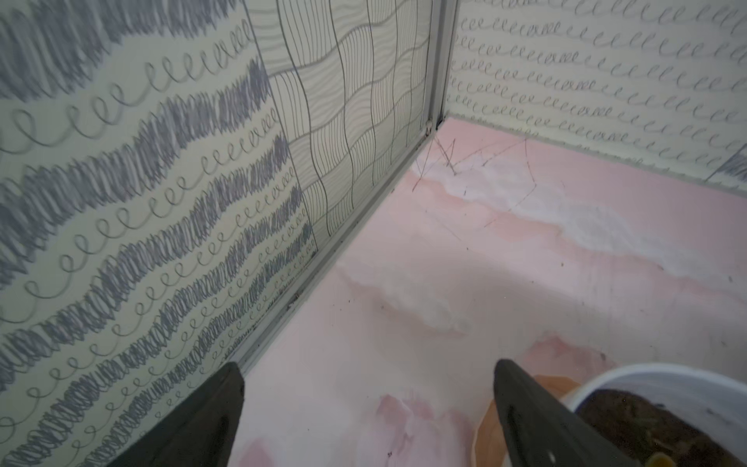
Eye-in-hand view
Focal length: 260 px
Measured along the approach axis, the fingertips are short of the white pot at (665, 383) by 16 mm.
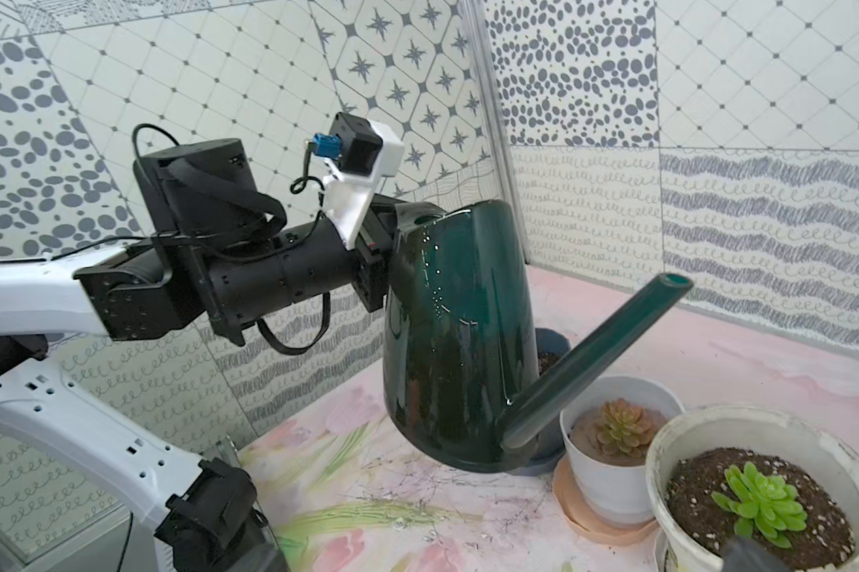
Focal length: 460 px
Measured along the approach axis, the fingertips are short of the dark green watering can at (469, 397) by 175 mm.
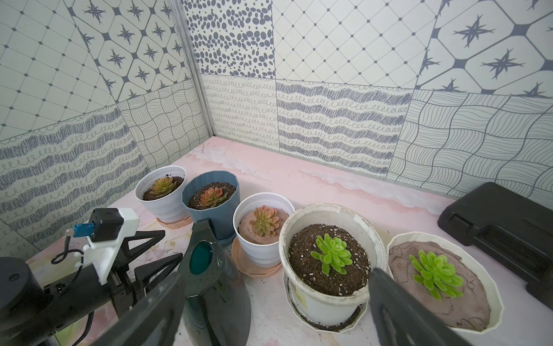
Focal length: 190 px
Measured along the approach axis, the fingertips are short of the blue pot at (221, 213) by 285 mm.
